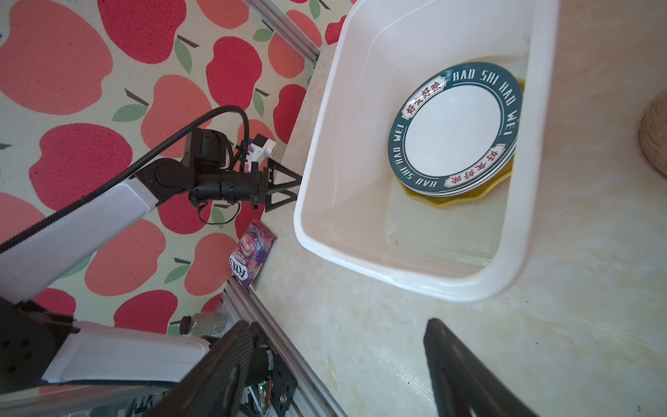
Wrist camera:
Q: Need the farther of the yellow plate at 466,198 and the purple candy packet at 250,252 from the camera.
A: the purple candy packet
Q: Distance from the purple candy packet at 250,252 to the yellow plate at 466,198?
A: 0.526 m
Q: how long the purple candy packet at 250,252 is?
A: 0.157 m
